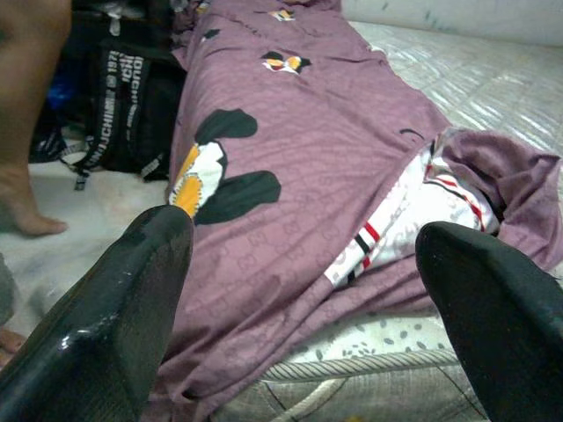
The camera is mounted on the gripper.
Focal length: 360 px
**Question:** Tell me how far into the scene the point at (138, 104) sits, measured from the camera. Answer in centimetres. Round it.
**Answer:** The distance from the camera to the point at (138, 104) is 100 cm.

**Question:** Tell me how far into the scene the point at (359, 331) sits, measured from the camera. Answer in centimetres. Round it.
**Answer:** The distance from the camera to the point at (359, 331) is 30 cm.

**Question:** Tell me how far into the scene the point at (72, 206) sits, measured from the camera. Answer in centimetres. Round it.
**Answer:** The distance from the camera to the point at (72, 206) is 97 cm.

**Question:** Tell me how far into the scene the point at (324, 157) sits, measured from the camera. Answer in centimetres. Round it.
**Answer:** The distance from the camera to the point at (324, 157) is 47 cm.

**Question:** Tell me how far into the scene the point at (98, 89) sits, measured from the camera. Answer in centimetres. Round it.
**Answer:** The distance from the camera to the point at (98, 89) is 99 cm.

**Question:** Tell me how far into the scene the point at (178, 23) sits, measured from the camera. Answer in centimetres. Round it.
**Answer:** The distance from the camera to the point at (178, 23) is 126 cm.

